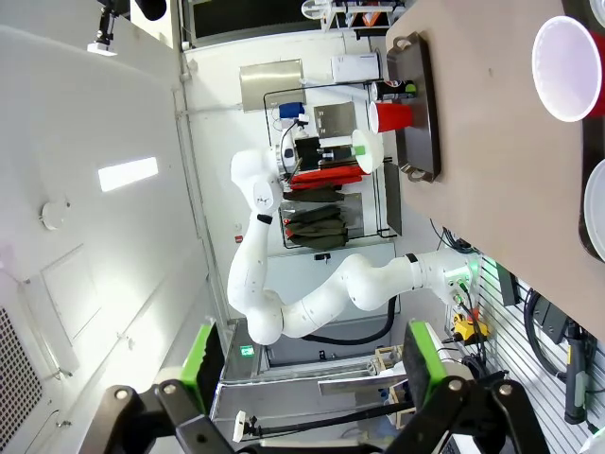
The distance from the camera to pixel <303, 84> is 3.3 metres.
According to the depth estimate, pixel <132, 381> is 2.1 metres from the camera.
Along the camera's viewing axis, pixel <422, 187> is 1.0 metres out.
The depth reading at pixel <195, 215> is 3.8 metres.
